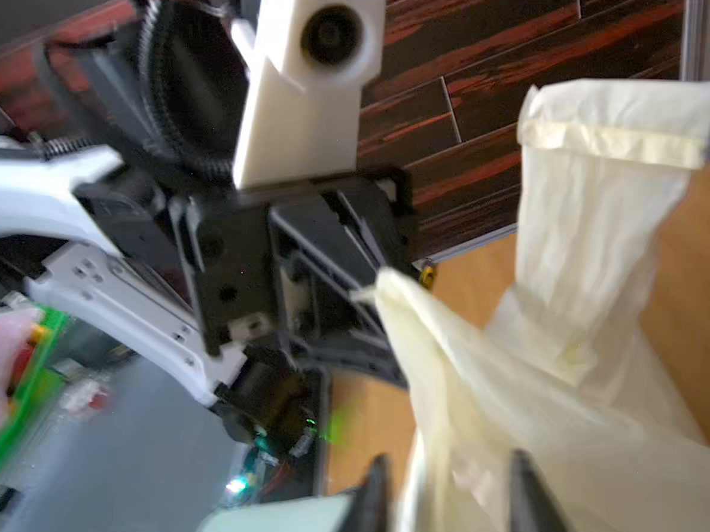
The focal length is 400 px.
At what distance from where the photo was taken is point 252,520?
47.2 cm

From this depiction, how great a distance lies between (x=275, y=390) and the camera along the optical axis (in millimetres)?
500

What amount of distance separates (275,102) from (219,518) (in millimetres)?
470

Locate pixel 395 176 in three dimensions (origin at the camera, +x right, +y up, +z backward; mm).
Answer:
(22, 42, -199)

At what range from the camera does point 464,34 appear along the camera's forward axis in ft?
1.863

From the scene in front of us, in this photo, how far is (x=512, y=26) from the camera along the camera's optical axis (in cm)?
55.6

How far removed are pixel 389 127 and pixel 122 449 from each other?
0.630 m

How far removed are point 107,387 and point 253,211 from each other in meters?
0.850

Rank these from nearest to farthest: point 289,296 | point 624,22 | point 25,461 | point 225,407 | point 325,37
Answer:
point 325,37 < point 289,296 < point 225,407 < point 624,22 < point 25,461

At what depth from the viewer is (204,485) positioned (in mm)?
604

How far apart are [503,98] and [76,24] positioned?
595 mm

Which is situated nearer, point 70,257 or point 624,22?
point 70,257

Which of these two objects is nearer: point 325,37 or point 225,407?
point 325,37

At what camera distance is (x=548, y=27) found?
1.813 ft

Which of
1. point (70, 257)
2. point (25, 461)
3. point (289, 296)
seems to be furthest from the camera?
point (25, 461)

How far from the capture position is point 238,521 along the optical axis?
47.7cm

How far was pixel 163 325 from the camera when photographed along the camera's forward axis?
46.9 centimetres

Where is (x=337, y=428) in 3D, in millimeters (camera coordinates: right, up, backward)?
(-17, -203, -567)

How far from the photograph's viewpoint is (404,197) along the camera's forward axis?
20.2 cm

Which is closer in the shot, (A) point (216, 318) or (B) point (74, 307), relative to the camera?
(A) point (216, 318)

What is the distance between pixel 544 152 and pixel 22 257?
447 millimetres

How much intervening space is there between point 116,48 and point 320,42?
0.115m

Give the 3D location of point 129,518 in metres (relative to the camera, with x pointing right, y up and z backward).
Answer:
(-0.283, -0.309, -0.627)
